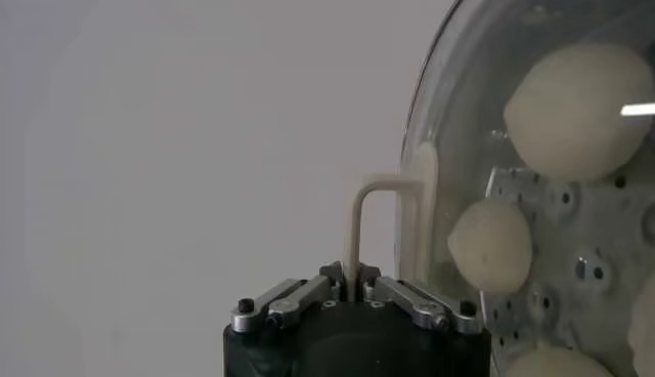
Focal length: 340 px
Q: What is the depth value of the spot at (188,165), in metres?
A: Somewhere near 0.484 metres.
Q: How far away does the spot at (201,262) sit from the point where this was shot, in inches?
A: 20.1 inches, roughly.
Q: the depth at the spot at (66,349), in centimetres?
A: Roughly 52.8 centimetres.
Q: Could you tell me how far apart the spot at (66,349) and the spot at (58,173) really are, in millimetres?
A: 282 millimetres or so.
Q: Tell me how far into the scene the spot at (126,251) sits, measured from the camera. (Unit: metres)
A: It's 0.502 metres away.
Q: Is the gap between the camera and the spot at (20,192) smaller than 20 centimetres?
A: no
